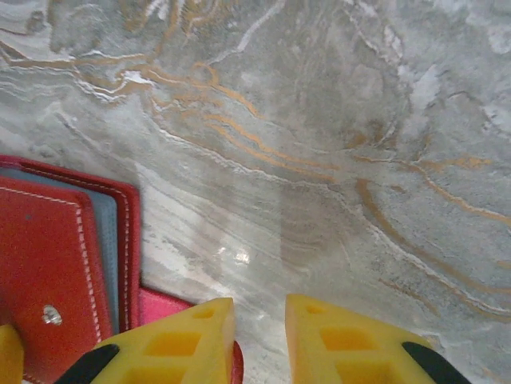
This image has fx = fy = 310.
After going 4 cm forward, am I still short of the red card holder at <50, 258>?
Nope.
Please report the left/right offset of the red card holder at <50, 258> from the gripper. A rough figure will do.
7 cm to the left.
